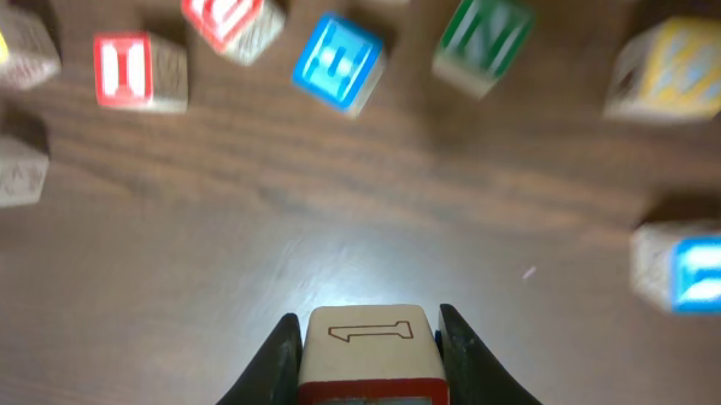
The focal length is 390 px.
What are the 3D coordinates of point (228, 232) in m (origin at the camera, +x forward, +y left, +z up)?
(0.220, 0.074, -0.017)

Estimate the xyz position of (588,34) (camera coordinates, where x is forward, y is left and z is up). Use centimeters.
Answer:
(18.0, -10.6, 7.8)

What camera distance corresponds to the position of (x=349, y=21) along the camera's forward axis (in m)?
0.196

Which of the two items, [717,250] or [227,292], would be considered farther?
[227,292]

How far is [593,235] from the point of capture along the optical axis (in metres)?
0.191

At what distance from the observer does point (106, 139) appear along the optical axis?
0.225 metres

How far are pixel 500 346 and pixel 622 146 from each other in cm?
11.6

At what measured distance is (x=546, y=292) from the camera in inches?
7.78

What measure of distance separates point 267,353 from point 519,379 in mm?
178

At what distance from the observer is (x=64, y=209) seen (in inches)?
9.26

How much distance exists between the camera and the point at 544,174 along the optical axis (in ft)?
0.627

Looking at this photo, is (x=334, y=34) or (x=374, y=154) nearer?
(x=334, y=34)

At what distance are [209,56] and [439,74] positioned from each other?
0.122 metres

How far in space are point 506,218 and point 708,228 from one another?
0.083 metres

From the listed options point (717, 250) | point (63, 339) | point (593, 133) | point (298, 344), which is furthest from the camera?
point (63, 339)

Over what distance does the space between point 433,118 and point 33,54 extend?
214mm

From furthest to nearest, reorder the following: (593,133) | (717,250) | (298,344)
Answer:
1. (593,133)
2. (717,250)
3. (298,344)

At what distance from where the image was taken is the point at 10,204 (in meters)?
0.241

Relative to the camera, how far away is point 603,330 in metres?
0.196

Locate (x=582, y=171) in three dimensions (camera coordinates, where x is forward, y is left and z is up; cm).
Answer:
(18.8, -10.7, 1.5)

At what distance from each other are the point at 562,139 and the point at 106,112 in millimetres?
247

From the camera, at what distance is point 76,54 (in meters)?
0.222

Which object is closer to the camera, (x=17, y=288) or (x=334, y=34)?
(x=334, y=34)
